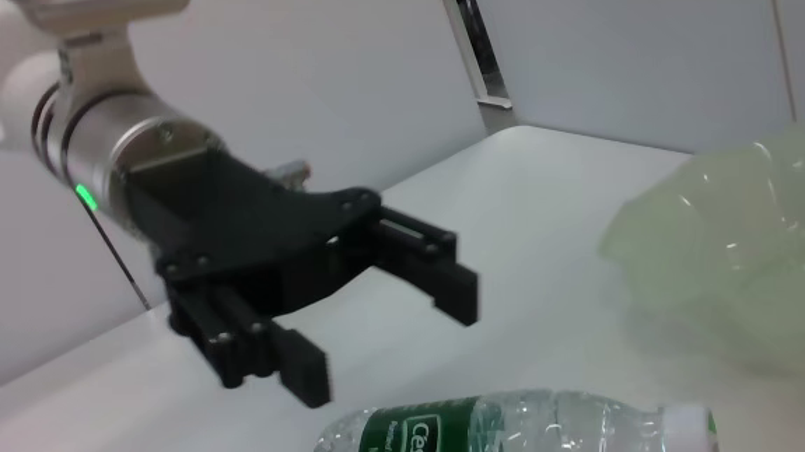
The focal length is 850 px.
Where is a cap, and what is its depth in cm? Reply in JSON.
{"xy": [689, 424], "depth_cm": 34.5}
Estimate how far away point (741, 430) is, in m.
0.40
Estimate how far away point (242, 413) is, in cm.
57.8
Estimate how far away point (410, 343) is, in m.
0.58
